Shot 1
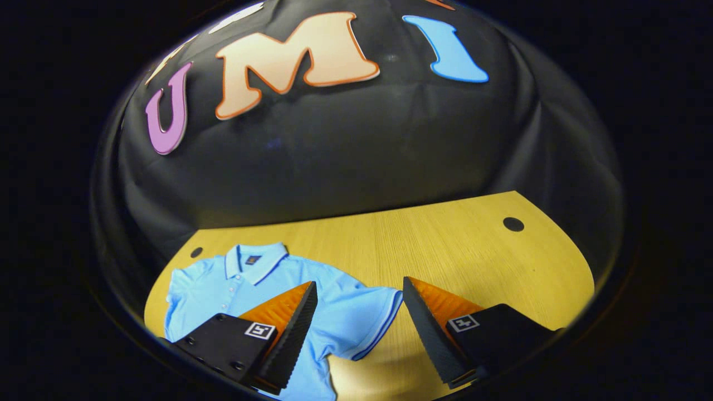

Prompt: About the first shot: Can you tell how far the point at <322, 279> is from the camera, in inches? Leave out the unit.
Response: 10.5

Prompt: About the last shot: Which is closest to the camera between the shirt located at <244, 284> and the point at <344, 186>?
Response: shirt located at <244, 284>

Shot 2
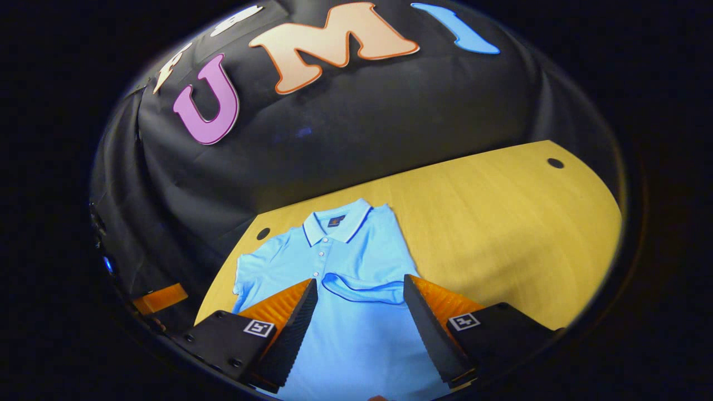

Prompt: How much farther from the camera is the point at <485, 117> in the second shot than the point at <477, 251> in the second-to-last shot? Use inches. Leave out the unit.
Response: 2.9

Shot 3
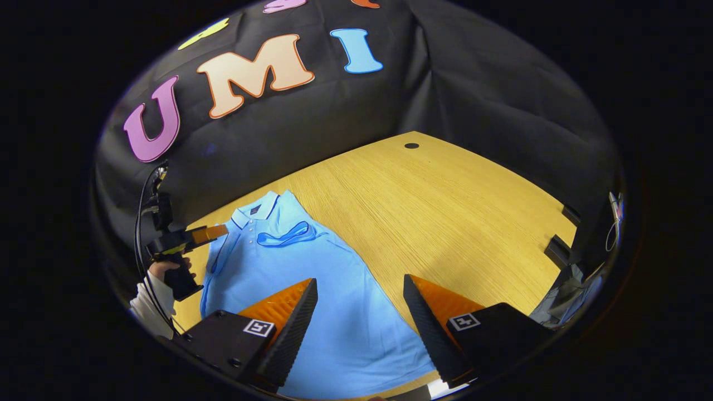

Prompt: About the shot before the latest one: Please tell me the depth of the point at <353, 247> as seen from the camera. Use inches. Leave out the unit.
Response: 12.0

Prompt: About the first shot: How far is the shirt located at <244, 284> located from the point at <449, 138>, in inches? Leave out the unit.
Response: 21.4

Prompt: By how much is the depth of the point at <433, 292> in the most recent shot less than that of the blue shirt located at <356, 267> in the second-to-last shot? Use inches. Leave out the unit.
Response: 5.9

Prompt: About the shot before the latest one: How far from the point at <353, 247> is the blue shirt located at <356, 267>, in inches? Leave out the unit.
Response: 2.1

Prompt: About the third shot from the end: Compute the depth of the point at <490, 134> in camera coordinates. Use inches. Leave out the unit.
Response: 12.5

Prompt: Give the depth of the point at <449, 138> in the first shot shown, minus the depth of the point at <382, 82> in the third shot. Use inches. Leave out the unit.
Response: -8.2

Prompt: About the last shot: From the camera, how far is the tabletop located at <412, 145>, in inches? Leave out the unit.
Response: 23.3

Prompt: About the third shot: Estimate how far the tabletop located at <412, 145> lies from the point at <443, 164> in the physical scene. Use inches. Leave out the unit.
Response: 7.0

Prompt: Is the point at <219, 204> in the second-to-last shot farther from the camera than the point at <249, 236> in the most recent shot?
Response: Yep.

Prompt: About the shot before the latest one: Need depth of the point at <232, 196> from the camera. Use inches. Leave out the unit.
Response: 20.1

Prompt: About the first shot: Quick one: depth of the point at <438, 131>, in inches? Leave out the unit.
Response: 12.6

